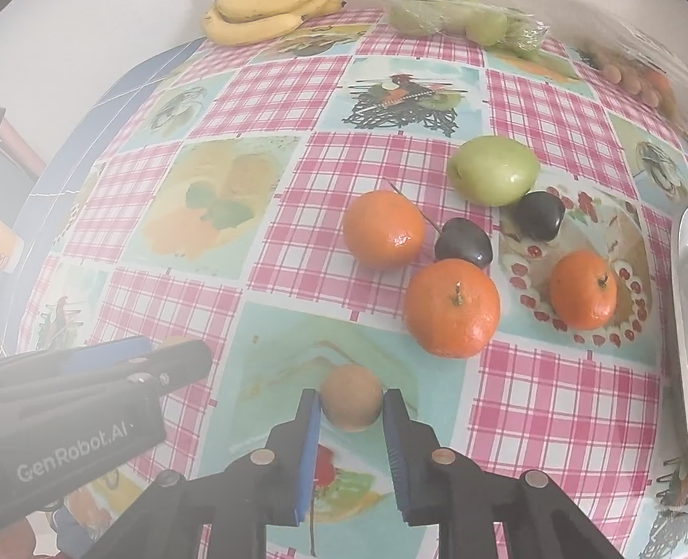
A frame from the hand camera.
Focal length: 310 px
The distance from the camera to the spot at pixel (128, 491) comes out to 122 mm.
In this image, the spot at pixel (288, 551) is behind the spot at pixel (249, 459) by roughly 31 mm.
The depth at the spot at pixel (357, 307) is 149 mm.
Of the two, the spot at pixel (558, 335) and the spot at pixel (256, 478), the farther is the spot at pixel (558, 335).
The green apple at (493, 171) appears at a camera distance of 134 mm.
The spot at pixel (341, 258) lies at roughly 162 mm from the camera.
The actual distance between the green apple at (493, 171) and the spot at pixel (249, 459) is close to 156 mm.
